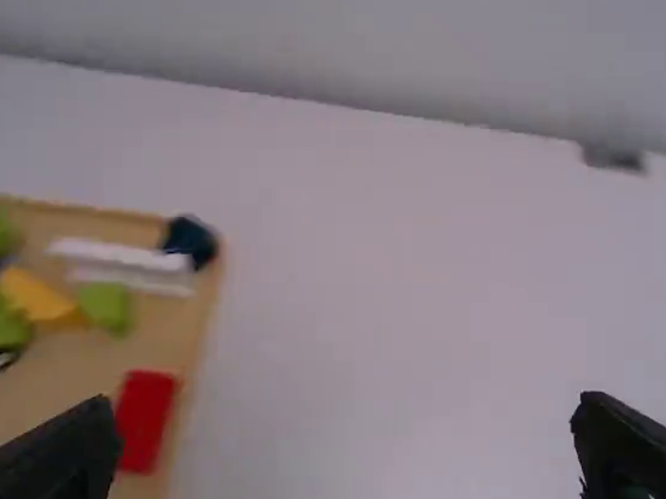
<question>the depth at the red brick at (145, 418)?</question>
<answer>315 millimeters</answer>
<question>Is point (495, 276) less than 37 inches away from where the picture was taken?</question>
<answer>yes</answer>
